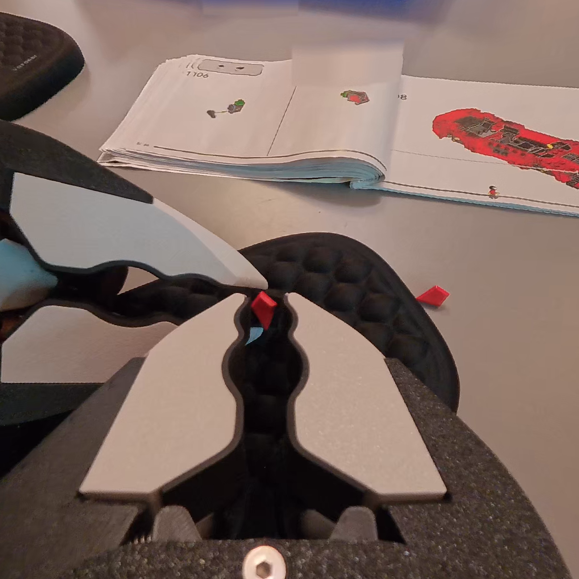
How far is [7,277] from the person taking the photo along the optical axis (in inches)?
4.78

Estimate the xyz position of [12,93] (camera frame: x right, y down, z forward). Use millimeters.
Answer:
(-212, -146, 278)

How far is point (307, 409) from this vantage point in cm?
7.8

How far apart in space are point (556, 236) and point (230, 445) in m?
0.22

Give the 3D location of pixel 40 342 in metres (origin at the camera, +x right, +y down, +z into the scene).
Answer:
(-0.081, 0.018, 0.111)

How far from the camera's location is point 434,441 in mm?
72

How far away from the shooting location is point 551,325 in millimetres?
180

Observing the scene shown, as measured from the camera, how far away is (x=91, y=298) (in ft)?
0.49

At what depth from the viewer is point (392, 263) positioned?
0.665 ft

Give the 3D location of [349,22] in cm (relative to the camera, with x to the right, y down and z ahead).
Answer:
(5.2, -23.6, 35.5)

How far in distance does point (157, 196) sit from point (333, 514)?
21.8 centimetres

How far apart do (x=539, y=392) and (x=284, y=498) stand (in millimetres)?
122

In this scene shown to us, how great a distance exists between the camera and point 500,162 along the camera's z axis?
244mm

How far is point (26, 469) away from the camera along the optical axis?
0.06 metres

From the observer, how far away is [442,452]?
0.07m

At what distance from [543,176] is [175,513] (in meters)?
0.27
